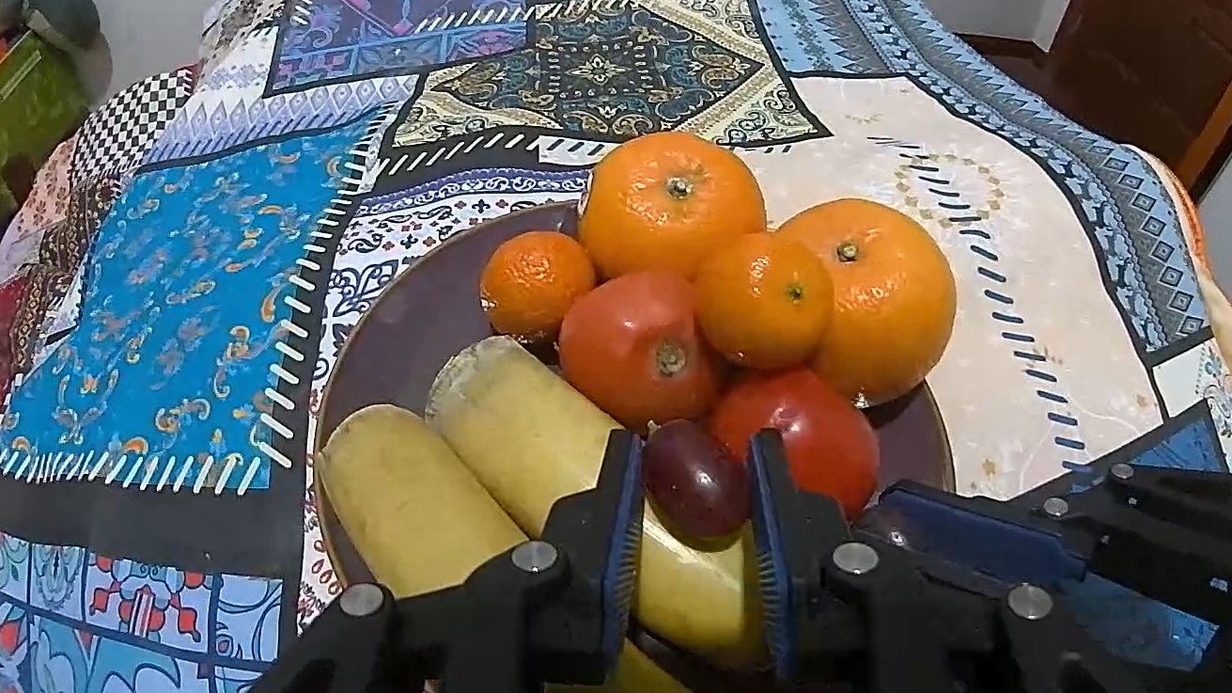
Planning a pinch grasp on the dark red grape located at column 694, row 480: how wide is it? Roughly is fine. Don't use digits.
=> Twenty-eight millimetres.
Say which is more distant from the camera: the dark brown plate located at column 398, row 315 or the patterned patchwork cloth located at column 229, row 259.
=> The patterned patchwork cloth.
